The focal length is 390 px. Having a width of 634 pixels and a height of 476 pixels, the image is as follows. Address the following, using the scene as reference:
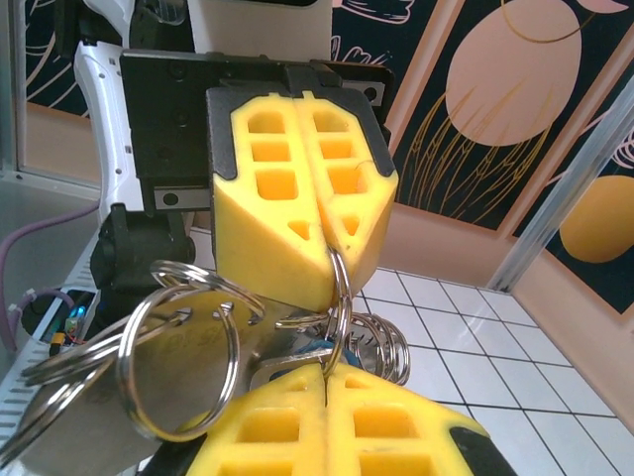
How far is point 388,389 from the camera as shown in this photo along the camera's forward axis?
0.076 meters

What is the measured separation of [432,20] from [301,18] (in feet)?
1.937

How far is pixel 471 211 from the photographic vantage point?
83.0 cm

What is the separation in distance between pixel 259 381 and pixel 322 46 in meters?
0.120

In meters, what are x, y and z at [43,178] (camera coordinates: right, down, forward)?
(-0.440, -0.101, 0.623)

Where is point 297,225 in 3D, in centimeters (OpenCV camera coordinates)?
(-0.5, -0.4, 9.4)

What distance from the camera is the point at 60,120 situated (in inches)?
23.87

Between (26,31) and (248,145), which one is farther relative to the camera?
(26,31)

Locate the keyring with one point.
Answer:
(339, 283)

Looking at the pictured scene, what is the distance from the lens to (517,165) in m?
0.787

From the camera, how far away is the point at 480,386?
0.573 m

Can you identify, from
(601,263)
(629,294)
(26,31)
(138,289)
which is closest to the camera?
(138,289)

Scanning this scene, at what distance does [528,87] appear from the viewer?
0.706 meters

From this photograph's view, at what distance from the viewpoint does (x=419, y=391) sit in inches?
20.56

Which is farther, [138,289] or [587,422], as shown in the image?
[587,422]

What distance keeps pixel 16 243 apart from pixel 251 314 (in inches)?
21.74

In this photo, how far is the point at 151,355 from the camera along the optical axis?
0.254ft

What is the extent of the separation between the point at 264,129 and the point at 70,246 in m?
0.520
